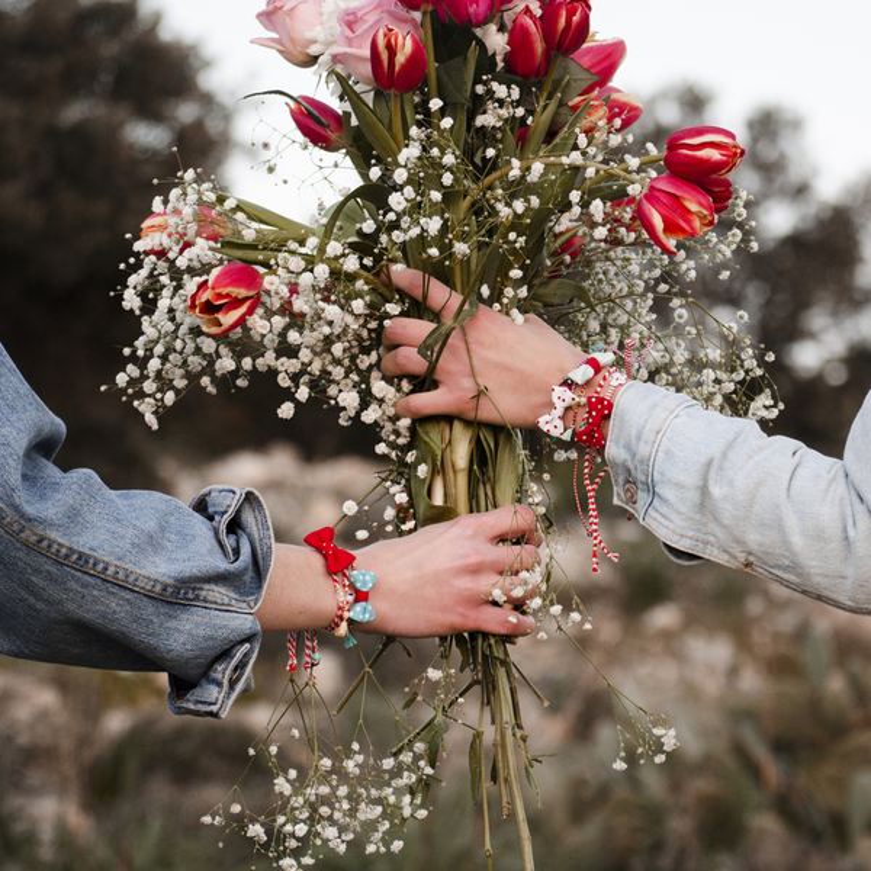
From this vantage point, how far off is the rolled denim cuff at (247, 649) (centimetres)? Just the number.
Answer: 67.4
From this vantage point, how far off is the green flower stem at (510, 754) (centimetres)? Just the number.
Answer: 70.6
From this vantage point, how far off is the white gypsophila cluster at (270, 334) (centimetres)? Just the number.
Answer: 71.3
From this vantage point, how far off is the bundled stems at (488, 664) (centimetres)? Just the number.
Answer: 73.6
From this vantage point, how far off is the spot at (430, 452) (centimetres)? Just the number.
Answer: 73.3
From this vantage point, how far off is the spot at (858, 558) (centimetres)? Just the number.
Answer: 62.3
